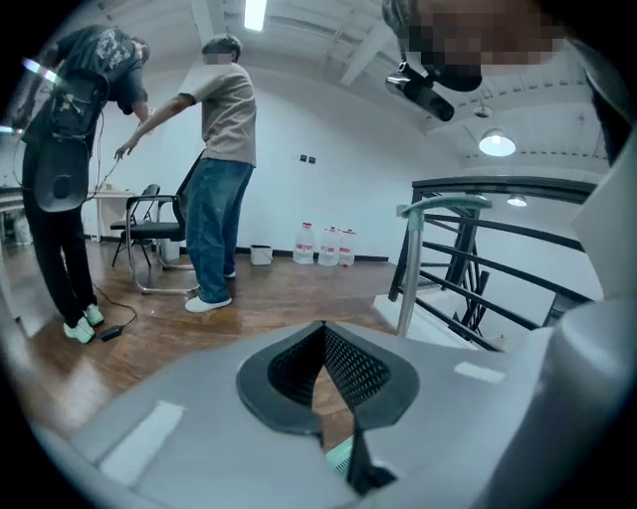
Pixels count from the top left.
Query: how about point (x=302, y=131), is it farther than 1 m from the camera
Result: Yes.
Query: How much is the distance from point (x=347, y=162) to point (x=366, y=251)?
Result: 1.33 m.
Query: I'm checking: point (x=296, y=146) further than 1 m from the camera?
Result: Yes.
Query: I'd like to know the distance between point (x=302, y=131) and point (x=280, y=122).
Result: 0.29 m.
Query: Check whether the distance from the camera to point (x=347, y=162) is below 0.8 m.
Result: No.
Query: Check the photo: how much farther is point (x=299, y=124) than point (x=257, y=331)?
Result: 0.80 m.
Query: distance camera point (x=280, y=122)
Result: 1.44 m.
